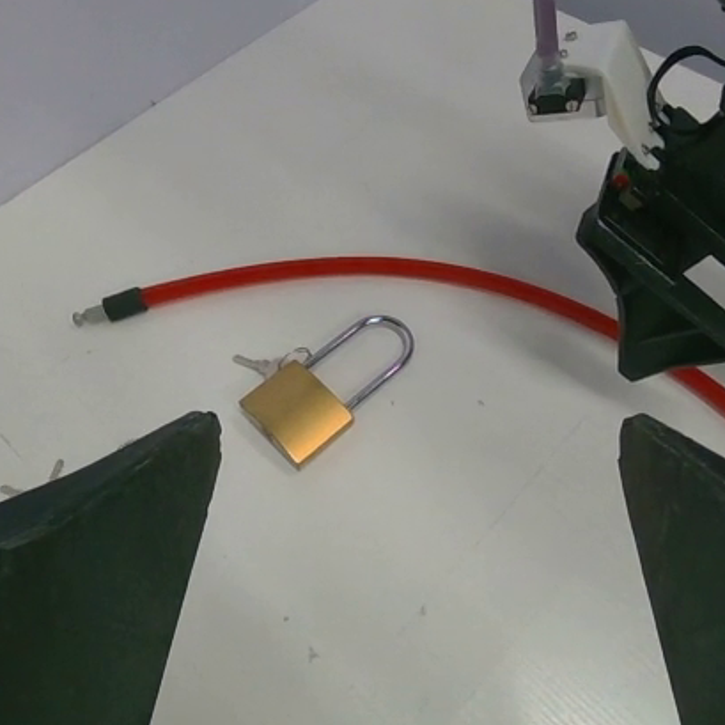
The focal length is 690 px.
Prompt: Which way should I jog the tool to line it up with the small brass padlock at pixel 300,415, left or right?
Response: Left, I think.

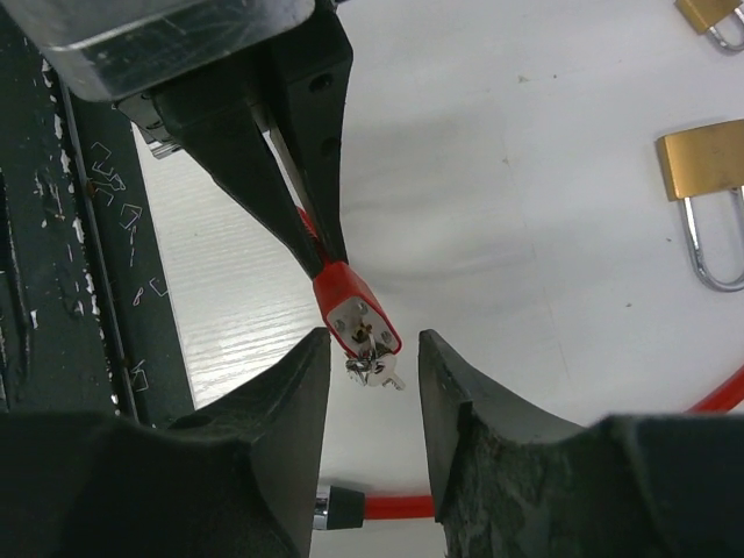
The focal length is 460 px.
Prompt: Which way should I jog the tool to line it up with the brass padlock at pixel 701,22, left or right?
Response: Right, I think.

